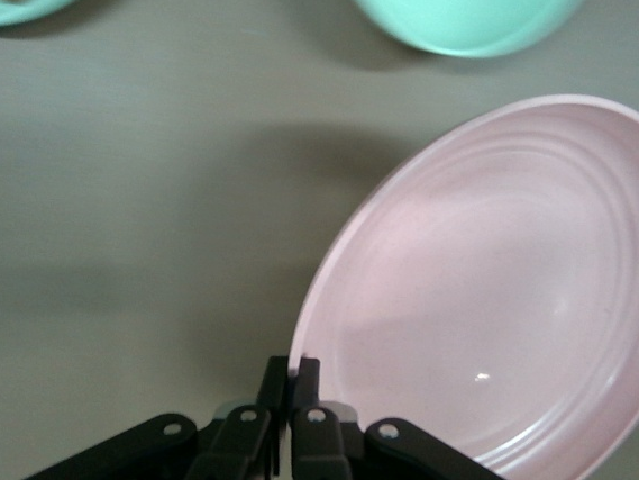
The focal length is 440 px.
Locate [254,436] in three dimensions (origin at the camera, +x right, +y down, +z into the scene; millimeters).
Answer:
(-16, 50, 110)

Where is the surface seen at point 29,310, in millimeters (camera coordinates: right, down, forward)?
(-194, 47, 290)

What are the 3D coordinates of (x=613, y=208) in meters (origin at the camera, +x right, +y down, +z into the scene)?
(0.128, -0.014, 0.187)

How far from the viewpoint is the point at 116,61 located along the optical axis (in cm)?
25.6

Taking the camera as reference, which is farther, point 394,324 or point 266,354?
point 266,354

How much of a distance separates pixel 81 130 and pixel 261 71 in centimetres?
11.6

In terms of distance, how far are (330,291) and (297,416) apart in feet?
0.176

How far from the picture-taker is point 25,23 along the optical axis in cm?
24.5

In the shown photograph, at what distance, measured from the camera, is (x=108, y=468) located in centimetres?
9.6

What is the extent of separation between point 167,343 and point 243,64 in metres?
0.194

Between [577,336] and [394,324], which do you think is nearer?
[394,324]

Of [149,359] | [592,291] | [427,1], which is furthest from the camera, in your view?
[149,359]

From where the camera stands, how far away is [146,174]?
0.275 m

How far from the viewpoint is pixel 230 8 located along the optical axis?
255 millimetres

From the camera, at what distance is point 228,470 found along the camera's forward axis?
0.090 metres

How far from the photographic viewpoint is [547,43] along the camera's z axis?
0.281 meters

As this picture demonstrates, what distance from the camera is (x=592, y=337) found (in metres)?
0.210

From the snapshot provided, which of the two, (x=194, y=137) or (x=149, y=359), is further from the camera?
(x=149, y=359)

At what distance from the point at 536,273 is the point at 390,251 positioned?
0.074m

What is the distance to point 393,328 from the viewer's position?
0.185 meters

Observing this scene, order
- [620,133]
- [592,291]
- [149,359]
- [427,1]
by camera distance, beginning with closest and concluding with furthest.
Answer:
[620,133]
[592,291]
[427,1]
[149,359]

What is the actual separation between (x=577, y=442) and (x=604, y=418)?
18 millimetres

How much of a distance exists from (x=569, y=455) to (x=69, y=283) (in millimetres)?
308
